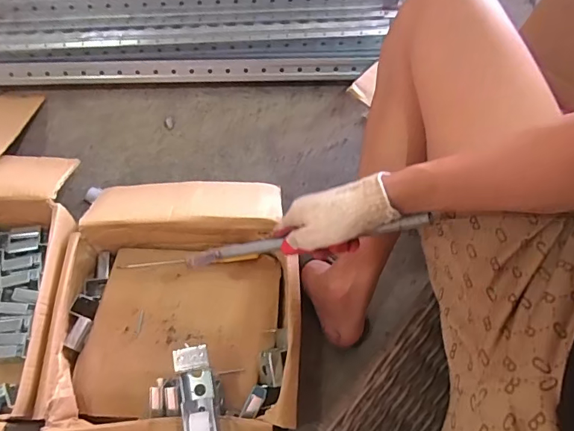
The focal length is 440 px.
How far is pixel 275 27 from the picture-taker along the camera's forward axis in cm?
91.9

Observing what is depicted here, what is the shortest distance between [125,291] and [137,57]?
0.50 m

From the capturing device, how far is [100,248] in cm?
70.7

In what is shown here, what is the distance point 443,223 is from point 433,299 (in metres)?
0.10

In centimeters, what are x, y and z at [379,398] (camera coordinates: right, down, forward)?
(10.5, 21.0, 49.1)

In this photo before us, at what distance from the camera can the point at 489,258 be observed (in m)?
0.47

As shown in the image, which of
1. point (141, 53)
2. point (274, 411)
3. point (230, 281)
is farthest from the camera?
point (141, 53)

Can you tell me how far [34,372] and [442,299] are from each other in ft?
1.75

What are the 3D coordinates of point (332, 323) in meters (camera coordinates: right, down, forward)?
(0.067, 0.161, 0.646)

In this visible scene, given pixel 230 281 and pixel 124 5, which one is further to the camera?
pixel 124 5

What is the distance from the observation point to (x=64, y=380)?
0.59 meters

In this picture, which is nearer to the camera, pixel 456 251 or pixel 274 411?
pixel 456 251

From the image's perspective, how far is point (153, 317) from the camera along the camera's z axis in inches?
26.15

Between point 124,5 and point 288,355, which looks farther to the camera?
point 124,5

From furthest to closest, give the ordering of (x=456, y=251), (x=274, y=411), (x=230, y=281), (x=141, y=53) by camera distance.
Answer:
(x=141, y=53)
(x=230, y=281)
(x=274, y=411)
(x=456, y=251)

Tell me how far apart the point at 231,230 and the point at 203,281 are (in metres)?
0.10

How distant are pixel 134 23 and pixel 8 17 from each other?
0.27 meters

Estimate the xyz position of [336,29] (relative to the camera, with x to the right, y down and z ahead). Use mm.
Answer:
(97, -363, 923)

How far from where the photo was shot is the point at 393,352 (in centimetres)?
51.7

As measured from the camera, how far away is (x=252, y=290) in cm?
68.6

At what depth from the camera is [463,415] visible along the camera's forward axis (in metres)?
0.42

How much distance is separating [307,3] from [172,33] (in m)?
0.28

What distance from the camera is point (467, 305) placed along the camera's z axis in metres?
0.47
